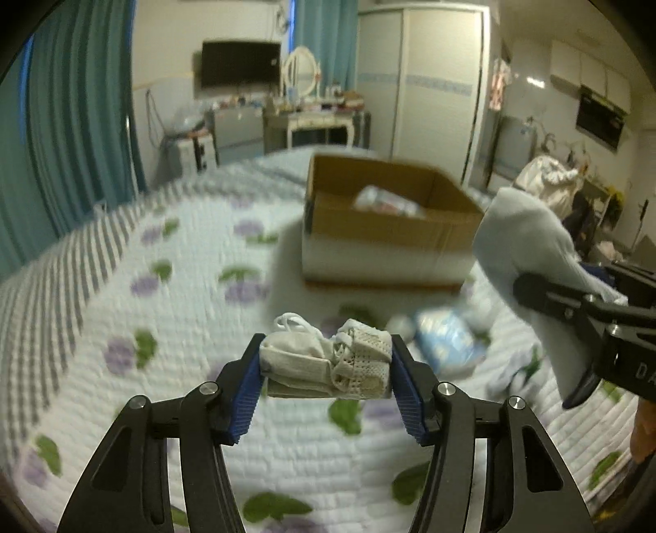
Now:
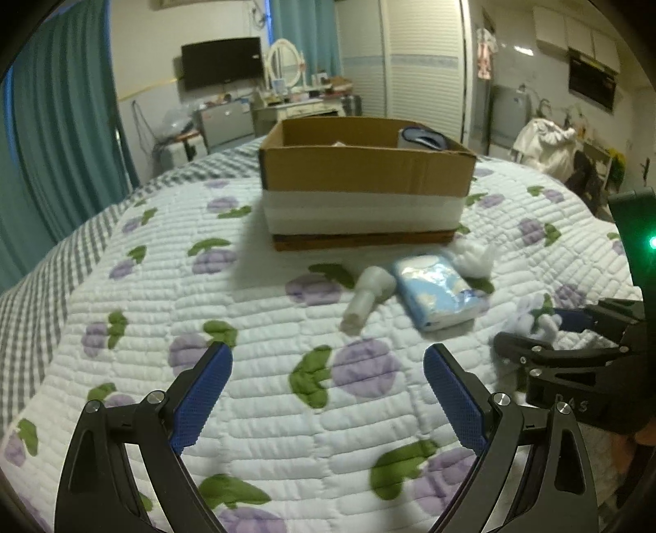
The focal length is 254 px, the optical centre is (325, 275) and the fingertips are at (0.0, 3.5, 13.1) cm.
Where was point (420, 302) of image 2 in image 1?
[434, 355]
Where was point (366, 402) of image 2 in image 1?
[393, 430]
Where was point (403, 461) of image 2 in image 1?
[418, 475]
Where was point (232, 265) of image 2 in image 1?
[265, 297]
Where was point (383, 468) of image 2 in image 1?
[403, 481]
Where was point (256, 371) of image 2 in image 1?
[297, 403]
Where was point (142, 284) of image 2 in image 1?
[169, 304]
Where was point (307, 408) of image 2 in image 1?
[344, 436]
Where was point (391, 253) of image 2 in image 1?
[408, 300]
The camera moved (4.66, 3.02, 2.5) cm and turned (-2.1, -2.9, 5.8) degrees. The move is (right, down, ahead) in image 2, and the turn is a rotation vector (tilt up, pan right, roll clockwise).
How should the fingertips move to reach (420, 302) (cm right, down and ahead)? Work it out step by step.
Match in image 1: (434, 355)
Lens distortion: too large to triangulate
Estimated depth: about 17.8 cm
Right of the camera: about 7.0 cm
Down from the camera: about 2.0 cm
Offset = (right, down, depth) - fingertips = (7.0, 2.0, 17.8) - (0.0, 3.5, 13.1) = (7.0, -1.5, 4.7) cm
If I closed now, would that point be between the fingertips? no
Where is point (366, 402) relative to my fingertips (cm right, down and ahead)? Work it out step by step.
Match in image 1: (393, 430)
Lens distortion: too large to triangulate
Estimated depth: about 14.3 cm
Right of the camera: about 2.5 cm
Down from the camera: about 7.9 cm
Offset = (right, down, depth) - fingertips = (2.5, 7.9, 14.3) - (0.0, 3.5, 13.1) = (2.5, 4.4, 1.2) cm
If I closed now, would that point be between the fingertips? no
